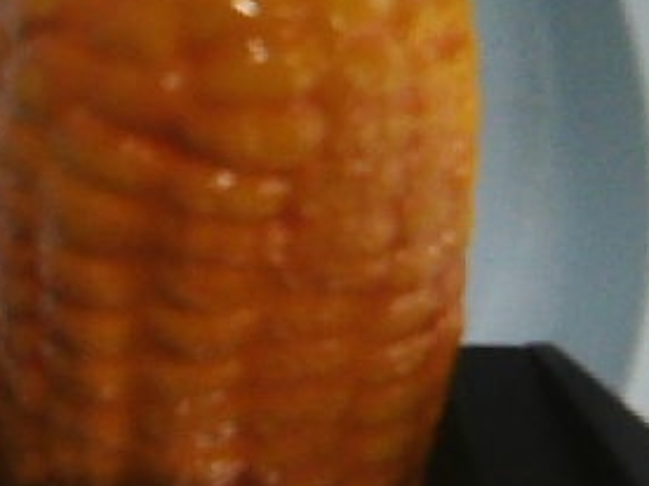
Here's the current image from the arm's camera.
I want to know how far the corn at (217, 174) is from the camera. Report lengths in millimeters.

85 mm.

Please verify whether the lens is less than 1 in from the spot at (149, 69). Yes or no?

no

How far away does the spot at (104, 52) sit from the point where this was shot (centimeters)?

The camera is 8.3 cm from the spot at (104, 52).

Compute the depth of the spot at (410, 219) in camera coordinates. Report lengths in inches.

Estimated at 3.7 in.

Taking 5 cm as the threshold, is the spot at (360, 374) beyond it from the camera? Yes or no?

yes

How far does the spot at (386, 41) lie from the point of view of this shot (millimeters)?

It's about 88 mm away.

